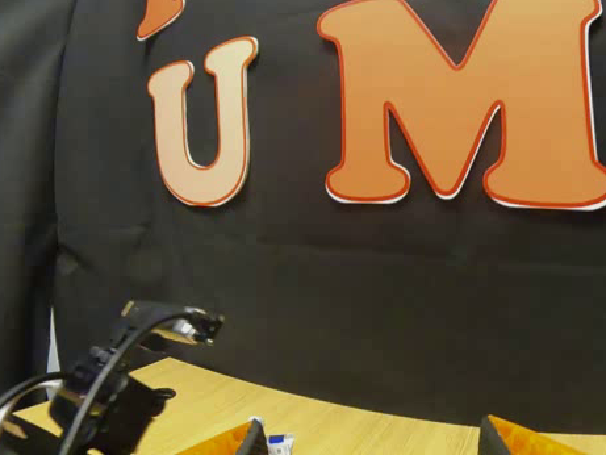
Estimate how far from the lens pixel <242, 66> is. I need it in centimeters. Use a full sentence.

Looking through the camera, pixel <242, 66> is about 61.1 centimeters away.

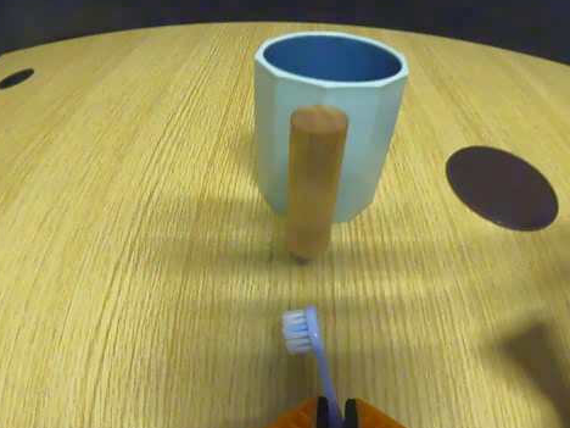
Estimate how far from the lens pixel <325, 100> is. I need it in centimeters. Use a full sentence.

Looking through the camera, pixel <325, 100> is about 16.0 centimeters away.

